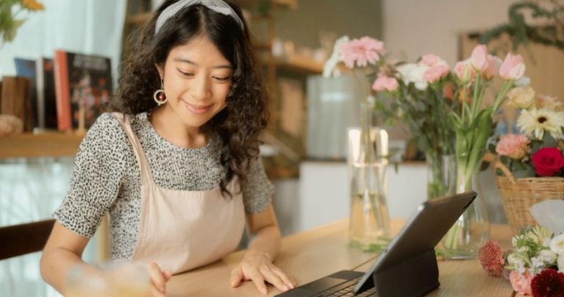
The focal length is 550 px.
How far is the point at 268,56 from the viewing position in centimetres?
300

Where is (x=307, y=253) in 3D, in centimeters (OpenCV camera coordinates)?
(6, 26, 134)

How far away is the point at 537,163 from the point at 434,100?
0.89 ft

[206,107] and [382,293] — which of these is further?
[206,107]

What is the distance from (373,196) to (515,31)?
120 centimetres

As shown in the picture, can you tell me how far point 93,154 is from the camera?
1072 mm

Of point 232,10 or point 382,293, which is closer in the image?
point 382,293

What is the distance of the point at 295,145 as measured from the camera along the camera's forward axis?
3529 millimetres

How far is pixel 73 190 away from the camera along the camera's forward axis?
1.05m

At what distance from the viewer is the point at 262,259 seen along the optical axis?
1.10 meters

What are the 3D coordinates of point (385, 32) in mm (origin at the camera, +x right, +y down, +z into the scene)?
(946, -1061, 4975)

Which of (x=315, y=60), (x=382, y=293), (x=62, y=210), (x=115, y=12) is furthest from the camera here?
(x=315, y=60)

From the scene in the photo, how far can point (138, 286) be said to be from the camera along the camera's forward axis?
0.71m

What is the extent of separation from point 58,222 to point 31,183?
36.7 inches

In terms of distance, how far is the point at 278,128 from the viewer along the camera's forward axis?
3367 mm

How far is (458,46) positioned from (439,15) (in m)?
0.32

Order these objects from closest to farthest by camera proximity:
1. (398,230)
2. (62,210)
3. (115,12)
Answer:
(62,210) < (398,230) < (115,12)

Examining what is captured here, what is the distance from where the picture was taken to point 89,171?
1.06 meters

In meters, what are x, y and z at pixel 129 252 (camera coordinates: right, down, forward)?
(-0.32, 0.22, 1.15)

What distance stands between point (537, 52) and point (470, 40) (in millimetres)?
541

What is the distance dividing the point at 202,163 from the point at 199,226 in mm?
150

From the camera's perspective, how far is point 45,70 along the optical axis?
1.77m
